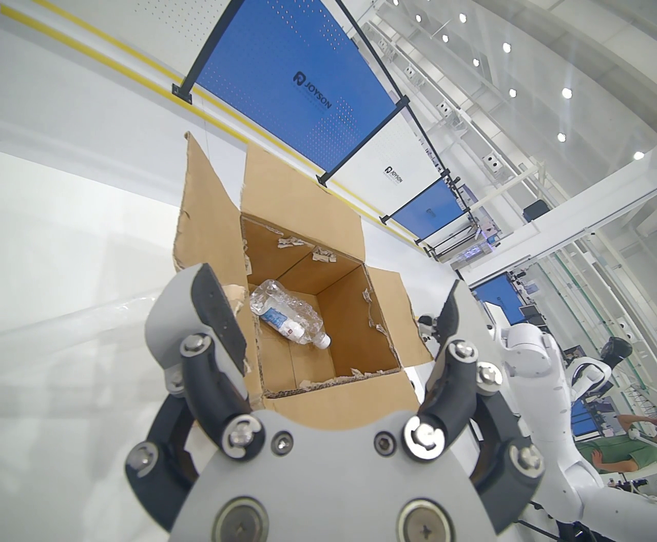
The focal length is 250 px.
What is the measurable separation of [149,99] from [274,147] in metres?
1.063

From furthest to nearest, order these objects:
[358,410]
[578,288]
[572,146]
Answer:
[578,288] > [572,146] > [358,410]

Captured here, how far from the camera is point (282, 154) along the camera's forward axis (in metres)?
2.364

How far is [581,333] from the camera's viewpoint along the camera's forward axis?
5.362 meters

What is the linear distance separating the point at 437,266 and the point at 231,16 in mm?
4934

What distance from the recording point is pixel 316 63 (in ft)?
5.753

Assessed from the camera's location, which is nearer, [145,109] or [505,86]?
[145,109]

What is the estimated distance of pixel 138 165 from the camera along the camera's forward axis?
1163 mm

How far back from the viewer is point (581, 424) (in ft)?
12.486

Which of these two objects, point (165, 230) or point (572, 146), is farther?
point (572, 146)

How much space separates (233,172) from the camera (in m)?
1.699

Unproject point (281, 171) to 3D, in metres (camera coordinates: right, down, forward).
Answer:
(-0.086, -0.165, 0.401)

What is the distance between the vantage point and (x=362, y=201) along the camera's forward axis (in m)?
3.403

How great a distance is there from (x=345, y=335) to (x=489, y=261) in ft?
20.498

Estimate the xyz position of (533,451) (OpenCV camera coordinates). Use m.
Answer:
(0.055, 0.050, 0.062)

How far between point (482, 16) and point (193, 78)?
6.392 m

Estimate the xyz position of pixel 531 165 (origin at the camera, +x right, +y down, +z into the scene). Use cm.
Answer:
(445.4, -241.1, 528.2)

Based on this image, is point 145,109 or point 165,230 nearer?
point 165,230

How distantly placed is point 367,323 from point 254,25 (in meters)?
2.005

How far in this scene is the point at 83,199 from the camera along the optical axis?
13.10 inches

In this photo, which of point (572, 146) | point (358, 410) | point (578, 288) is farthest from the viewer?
point (578, 288)

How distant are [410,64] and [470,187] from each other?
310.9 cm

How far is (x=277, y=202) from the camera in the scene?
1.239 ft
